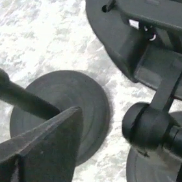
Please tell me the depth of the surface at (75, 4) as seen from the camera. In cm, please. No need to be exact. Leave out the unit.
38
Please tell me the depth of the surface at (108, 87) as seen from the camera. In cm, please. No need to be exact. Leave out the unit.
32
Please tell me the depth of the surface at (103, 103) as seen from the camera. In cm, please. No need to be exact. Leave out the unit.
30
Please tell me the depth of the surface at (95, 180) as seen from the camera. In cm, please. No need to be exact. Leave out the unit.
29
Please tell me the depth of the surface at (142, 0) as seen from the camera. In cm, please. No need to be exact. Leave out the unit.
11
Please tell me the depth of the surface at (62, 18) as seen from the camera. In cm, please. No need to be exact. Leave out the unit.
38
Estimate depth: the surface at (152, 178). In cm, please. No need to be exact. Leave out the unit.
27
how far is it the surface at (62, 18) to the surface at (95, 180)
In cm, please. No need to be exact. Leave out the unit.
21
